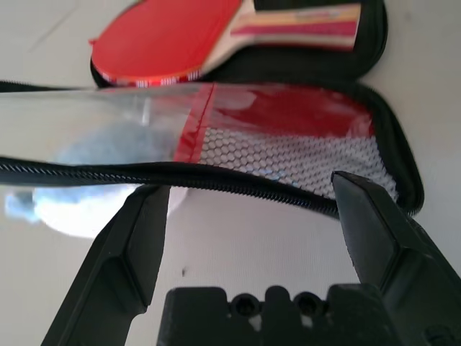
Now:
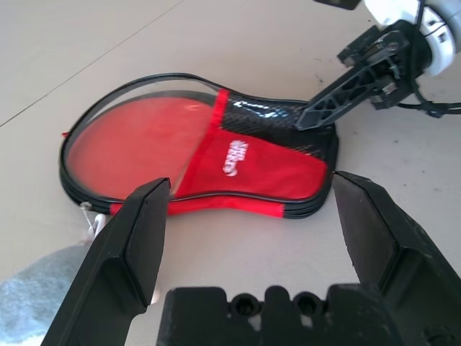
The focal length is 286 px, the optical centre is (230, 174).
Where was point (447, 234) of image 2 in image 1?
out of view
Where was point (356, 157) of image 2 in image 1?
[435, 28]
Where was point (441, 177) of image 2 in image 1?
out of view
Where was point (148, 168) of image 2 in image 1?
[173, 64]
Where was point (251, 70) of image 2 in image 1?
out of view
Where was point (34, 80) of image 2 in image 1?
out of view
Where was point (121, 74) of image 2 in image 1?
out of view
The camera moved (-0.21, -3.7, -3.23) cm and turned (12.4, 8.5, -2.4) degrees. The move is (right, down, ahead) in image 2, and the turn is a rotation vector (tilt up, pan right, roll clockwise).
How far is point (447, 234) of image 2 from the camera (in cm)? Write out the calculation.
In image 1: out of view, so can't triangulate
Depth ≈ 22.3 cm
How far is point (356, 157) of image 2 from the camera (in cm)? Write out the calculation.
In image 1: (435, 28)
Lens distortion: small
Corrected for the turn = (435, 28) rotated by (-12.4, -8.5, 2.4) degrees = (368, 114)
Shift in y = 114 - 157 = -43 px
Pixels from centre = 114 - 174 = -60 px
Depth = (focal length * move down - pixels from centre * move ahead) / shift = (286 * (-3.7) - (-60) * (-3.23)) / (-43) = (-1058.2 - 193.8) / (-43) = -1252 / (-43) = 29.1 cm
